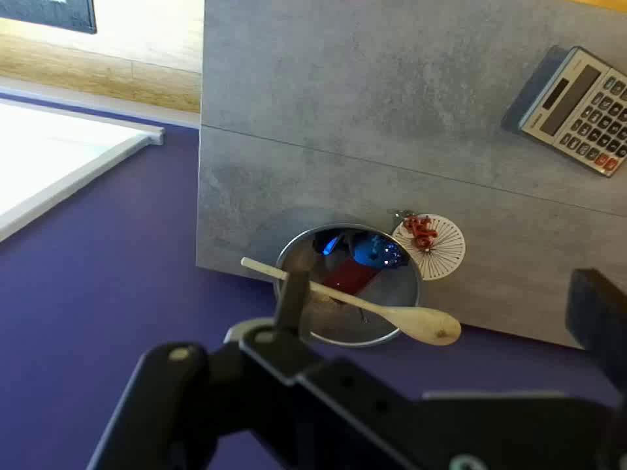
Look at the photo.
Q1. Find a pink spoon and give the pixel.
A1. This image doesn't seem to have a pink spoon in it.

Q2. How far back from the lens is the white coaster? Reply in plain English.
A2. Roughly 652 millimeters from the viewpoint.

Q3. Determine whether point (104,63) or point (509,433) is closer to the camera. Reply in plain English.
A3. Point (509,433) is in front.

Q4. At which pixel can you see a wooden spoon, and how far away, in mm?
A4. (419,323), 635 millimeters

